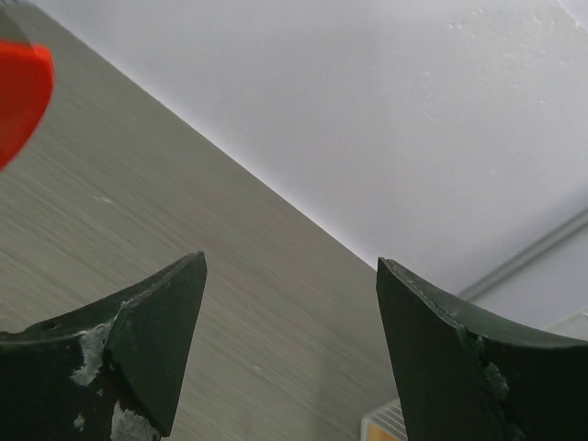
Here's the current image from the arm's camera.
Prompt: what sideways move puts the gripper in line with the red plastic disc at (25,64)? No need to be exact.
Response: Left by 8cm

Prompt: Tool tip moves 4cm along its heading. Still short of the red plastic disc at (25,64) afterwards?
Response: No

